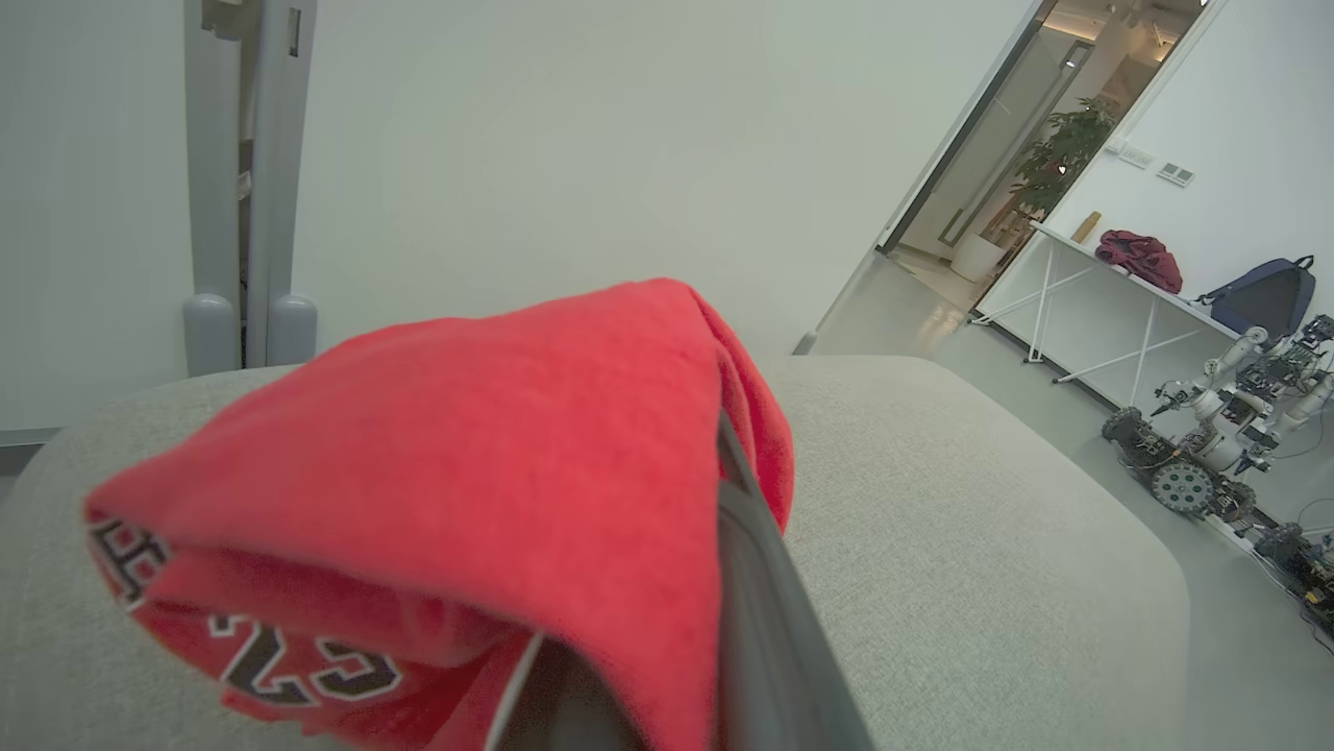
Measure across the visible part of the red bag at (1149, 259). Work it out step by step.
Physical span ≈ 43.8 cm
Opposite edges: (1101, 236), (1179, 273)
Apparent span = √((1179 − 1101)² + (273 − 236)²) = 86 px
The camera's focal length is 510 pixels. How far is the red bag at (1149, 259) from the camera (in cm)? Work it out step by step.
Distance from the camera = focal length × physical span / apparent span = 510 × 43.8 / 86 = 259.7 cm
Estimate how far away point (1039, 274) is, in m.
3.195
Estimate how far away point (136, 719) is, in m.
0.159
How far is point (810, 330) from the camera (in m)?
1.091
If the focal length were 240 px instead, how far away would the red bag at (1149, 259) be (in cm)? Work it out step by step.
Distance from the camera = focal length × physical span / apparent span = 240 × 43.8 / 86 = 122.2 cm
